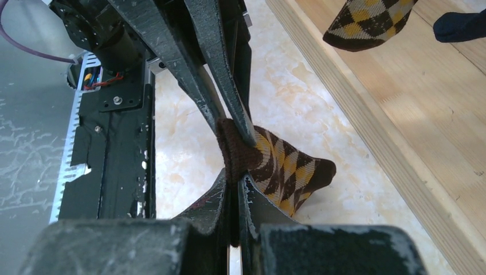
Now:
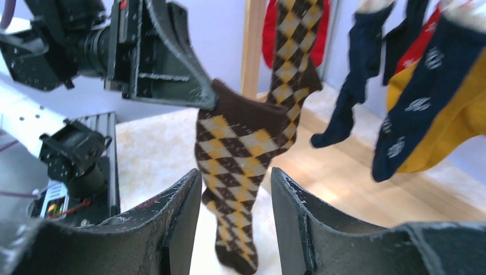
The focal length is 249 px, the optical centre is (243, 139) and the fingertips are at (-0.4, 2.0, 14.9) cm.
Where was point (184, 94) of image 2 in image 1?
out of view
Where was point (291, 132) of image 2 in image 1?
[400, 12]
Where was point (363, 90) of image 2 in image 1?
out of view
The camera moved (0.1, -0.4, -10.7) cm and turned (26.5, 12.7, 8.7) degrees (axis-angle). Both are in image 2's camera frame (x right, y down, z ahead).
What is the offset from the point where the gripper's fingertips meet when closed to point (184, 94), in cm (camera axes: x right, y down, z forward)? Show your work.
Same point in image 1: out of view, so can't triangulate
Estimated depth ≈ 22.0 cm
Right of the camera = (x − centre x) × depth ÷ focal length = (184 − 243) × 22.0 ÷ 249 = -5.2 cm
Down from the camera = (y − centre y) × depth ÷ focal length = (94 − 139) × 22.0 ÷ 249 = -4.0 cm
From the fingertips = (right, down, depth) − fingertips = (-5.2, -4.0, 22.0) − (-0.4, 2.0, 14.9) = (-4.8, -6.0, 7.1) cm
If I closed now, would that point be between the fingertips? no
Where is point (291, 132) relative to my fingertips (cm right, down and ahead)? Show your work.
Same point in image 1: (400, 12)
Lens distortion: small
Corrected for the turn = (400, 12) rotated by (-26.5, -12.7, -8.7) degrees = (310, 128)
Parallax in x = 310 − 291 = 19 px
Pixels from centre = 310 − 243 = 67 px
Depth = (focal length × move right − pixels from centre × move ahead) ÷ parallax = (249 × 0.1 − 67 × (-10.7)) ÷ 19 = (24.9 − (-716.9)) ÷ 19 = 741.8 ÷ 19 = 39.0 cm
Right of the camera = (x − centre x) × depth ÷ focal length = (291 − 243) × 39.0 ÷ 249 = 7.5 cm
Down from the camera = (y − centre y) × depth ÷ focal length = (132 − 139) × 39.0 ÷ 249 = -1.1 cm
From the fingertips = (right, down, depth) − fingertips = (7.5, -1.1, 39.0) − (-0.4, 2.0, 14.9) = (7.9, -3.1, 24.1) cm
If I closed now, would that point be between the fingertips? no
